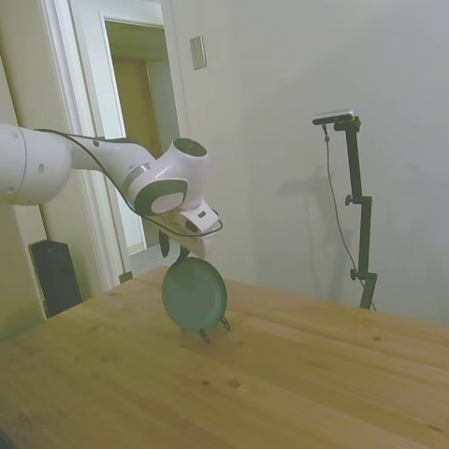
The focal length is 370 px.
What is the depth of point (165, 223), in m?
0.855
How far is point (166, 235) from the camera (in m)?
0.894
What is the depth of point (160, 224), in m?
0.868
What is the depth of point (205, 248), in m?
0.805
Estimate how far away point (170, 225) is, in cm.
84.7
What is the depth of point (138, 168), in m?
0.678
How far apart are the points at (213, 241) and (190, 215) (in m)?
0.090
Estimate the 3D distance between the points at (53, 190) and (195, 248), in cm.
37.7
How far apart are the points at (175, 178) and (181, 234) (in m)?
0.185
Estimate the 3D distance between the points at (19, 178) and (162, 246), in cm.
48.2
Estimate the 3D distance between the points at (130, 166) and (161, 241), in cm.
27.7
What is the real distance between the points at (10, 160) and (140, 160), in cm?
26.4
